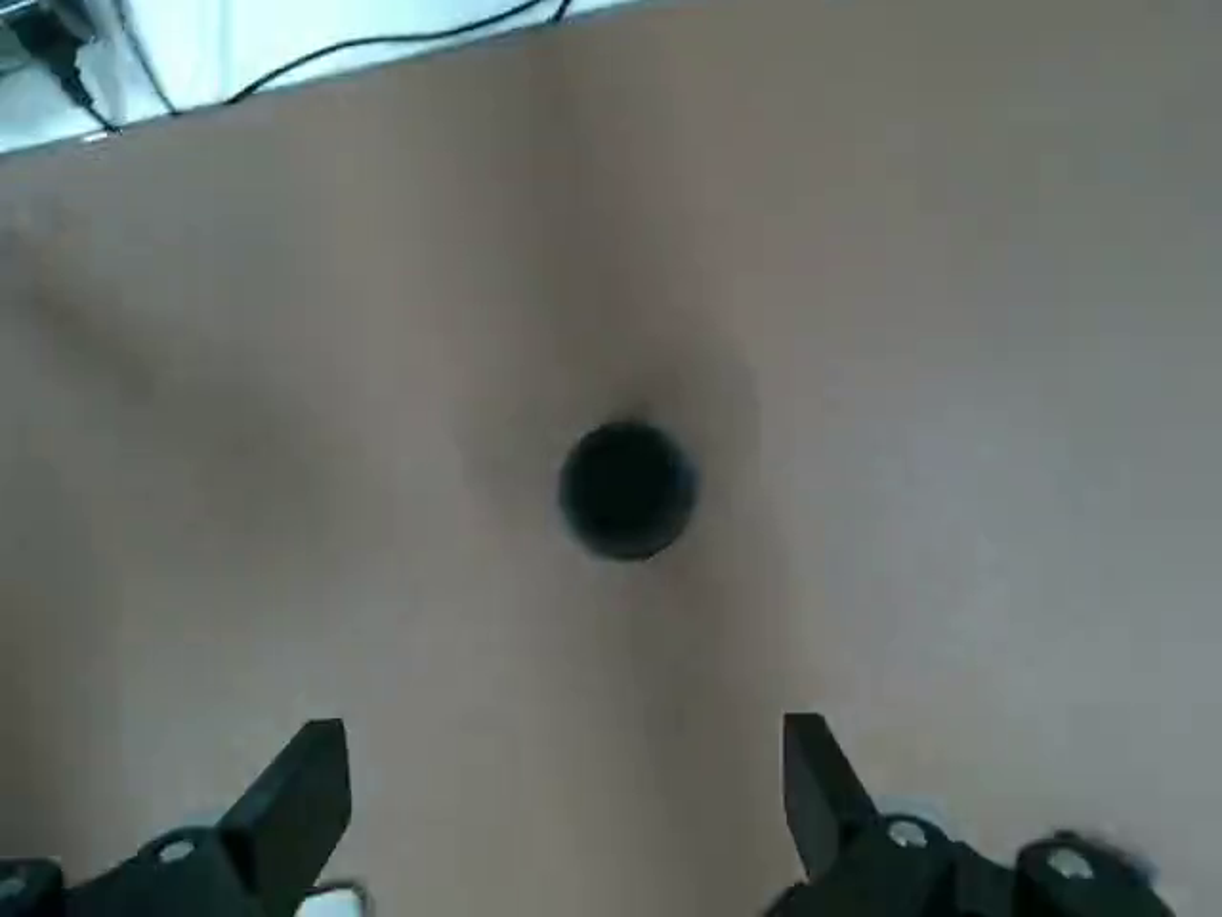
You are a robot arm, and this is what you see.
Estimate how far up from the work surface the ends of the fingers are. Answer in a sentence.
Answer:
The fingertips are 41.7 centimetres off the work surface.
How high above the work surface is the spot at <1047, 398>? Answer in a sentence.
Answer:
The spot at <1047, 398> is 0.0 centimetres above the work surface.
